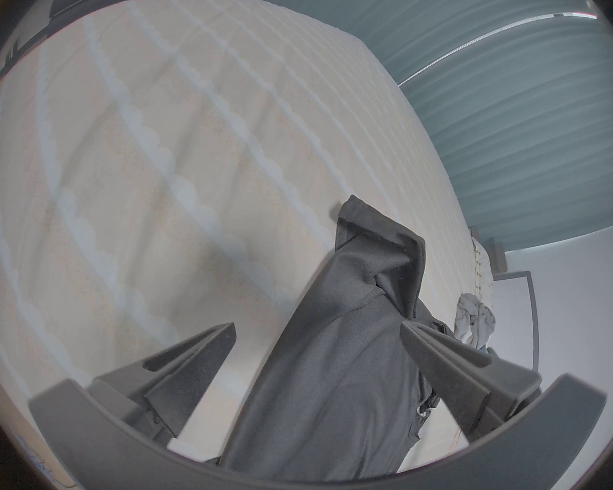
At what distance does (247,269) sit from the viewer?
0.13 meters

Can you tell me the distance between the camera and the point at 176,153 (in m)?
0.11

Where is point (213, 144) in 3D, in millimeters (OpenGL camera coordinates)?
(-78, 82, -127)

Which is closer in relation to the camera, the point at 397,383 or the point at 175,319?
the point at 175,319

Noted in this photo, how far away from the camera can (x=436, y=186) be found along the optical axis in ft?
1.78

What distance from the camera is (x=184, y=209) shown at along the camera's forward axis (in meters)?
0.11

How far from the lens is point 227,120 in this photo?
0.14 meters

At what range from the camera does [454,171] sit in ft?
3.36

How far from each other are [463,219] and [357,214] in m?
1.19

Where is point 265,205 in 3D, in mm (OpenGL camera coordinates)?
(-35, 33, -148)

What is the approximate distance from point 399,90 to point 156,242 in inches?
42.94

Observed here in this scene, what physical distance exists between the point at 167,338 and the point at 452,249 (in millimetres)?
739

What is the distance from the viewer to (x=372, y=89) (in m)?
0.38

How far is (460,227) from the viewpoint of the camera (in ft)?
2.41

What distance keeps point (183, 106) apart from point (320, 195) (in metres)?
0.16

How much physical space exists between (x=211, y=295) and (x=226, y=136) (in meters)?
0.13

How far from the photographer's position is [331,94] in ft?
0.80

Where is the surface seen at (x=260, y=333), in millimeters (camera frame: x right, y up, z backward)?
(-36, -68, -128)

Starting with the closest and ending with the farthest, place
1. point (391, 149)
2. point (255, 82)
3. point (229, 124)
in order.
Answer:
point (229, 124)
point (255, 82)
point (391, 149)

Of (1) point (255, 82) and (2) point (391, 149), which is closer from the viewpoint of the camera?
(1) point (255, 82)

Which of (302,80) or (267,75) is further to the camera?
(302,80)

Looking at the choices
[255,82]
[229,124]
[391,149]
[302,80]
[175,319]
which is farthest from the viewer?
[391,149]
